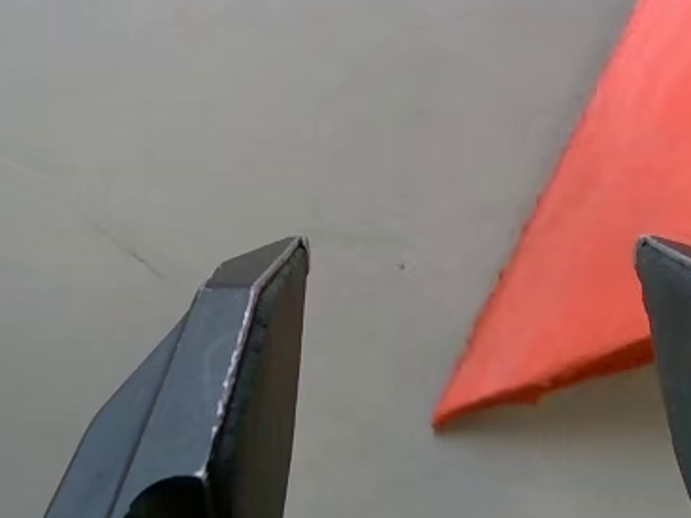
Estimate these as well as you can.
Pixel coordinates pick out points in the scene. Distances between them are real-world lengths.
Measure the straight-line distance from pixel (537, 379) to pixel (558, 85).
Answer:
8.4 cm.
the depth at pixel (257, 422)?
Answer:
6.9 cm.
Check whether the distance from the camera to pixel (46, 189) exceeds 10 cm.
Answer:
Yes.
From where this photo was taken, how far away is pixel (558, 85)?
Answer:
18.3 cm.
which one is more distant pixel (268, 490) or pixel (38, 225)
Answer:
Pixel (38, 225).
